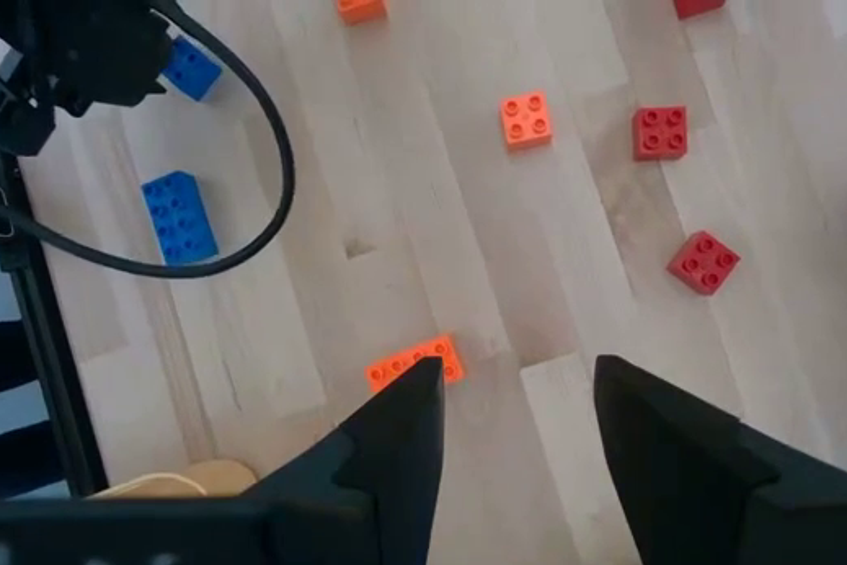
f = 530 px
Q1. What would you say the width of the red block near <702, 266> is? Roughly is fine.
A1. about 3 centimeters

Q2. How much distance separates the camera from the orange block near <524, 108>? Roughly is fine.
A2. about 36 centimeters

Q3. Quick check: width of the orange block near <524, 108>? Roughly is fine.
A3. about 3 centimeters

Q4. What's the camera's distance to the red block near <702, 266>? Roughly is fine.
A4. about 35 centimeters

